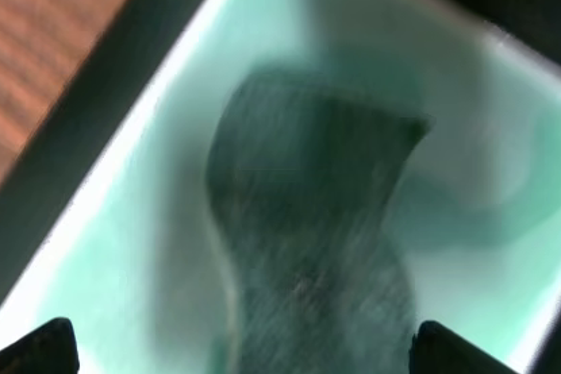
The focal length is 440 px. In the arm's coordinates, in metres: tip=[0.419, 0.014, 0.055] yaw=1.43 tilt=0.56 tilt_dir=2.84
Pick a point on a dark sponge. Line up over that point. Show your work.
Dark sponge: at (316, 242)
Spot straight below the gripper: (230, 313)
Gap right in the picture: about 0.024 m
Gap up in the picture: about 0.022 m
Picture right, in the arm's axes = (cos(yaw), sin(yaw)) = (cos(1.43), sin(1.43)) = (0.140, 0.990)
Picture up, in the arm's axes = (-sin(yaw), cos(yaw)) = (-0.990, 0.140)
Move = gap right * picture right + gap up * picture up = 0.024 * (0.140, 0.990) + 0.022 * (-0.990, 0.140) = (-0.018, 0.027) m
New position = tip + move = (0.419, 0.014) + (-0.018, 0.027) = (0.401, 0.041) m
Length of the move = sqrt((-0.018)^2 + 0.027^2) = 0.032 m
Lined up before the move (within 0.02 m)? 0.032 >= 0.02, so no
